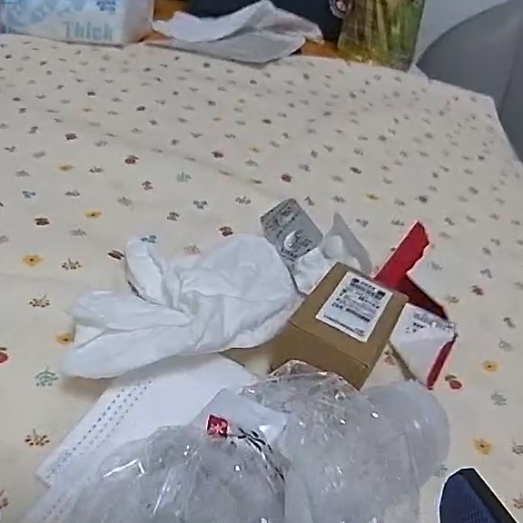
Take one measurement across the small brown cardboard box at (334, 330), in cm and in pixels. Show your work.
True size ≈ 3.2 cm
Endpoints: (297, 310), (380, 355)
Size in pixels = √((380 − 297)² + (355 − 310)²) = 94 px
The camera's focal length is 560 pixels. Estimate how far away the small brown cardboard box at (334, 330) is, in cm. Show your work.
Distance from the camera = focal length × true size / size in pixels = 560 × 3.2 / 94 = 19.1 cm
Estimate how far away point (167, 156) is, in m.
0.310
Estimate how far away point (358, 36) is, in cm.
53.9
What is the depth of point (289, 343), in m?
0.184
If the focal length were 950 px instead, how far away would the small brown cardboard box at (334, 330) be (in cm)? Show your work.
Distance from the camera = focal length × true size / size in pixels = 950 × 3.2 / 94 = 32.3 cm
